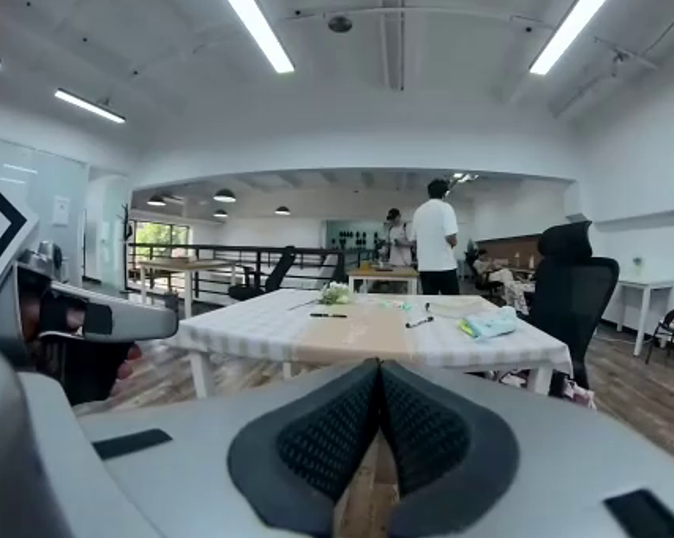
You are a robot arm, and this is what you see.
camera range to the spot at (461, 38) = 184 cm.
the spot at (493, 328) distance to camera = 64 cm.
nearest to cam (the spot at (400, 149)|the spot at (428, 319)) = The spot at (428, 319).
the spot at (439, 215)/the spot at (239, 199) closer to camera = The spot at (439, 215).
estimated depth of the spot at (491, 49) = 186 cm.
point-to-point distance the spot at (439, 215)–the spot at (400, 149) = 153 cm.
